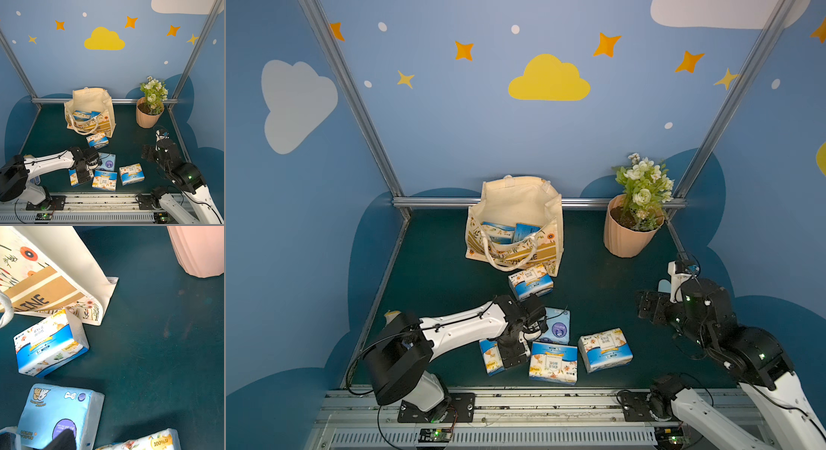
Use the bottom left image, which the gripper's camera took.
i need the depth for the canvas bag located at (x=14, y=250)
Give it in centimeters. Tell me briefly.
The z-distance from the camera to the canvas bag located at (x=14, y=250) is 34.2 centimeters.
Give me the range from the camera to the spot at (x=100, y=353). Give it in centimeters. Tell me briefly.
The camera sees the spot at (x=100, y=353) at a depth of 44.6 centimeters.
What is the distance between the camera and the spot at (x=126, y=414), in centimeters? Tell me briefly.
In this image, the depth of the spot at (x=126, y=414) is roughly 36.7 centimeters.
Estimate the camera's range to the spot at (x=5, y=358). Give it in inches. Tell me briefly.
Seen from the camera, the spot at (x=5, y=358) lies at a depth of 21.9 inches.
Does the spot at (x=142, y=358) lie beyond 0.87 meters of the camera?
No.
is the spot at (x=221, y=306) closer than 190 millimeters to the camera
No.
